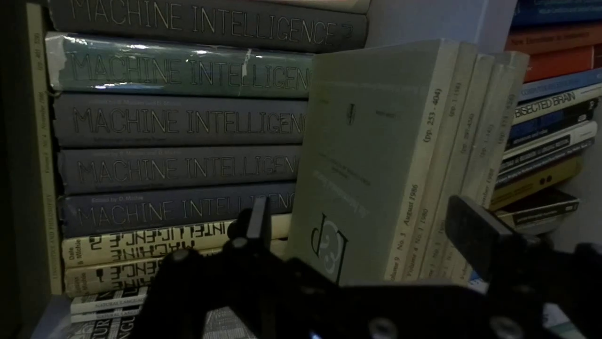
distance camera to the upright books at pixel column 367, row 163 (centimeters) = 19.8
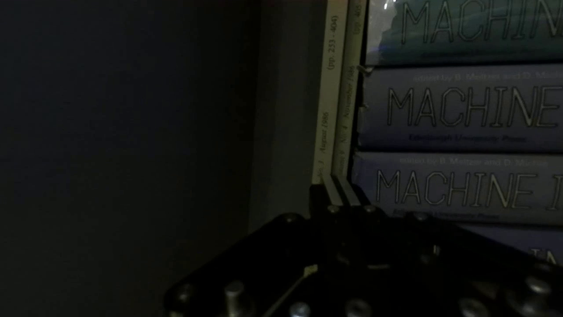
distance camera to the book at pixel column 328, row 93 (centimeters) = 15.6
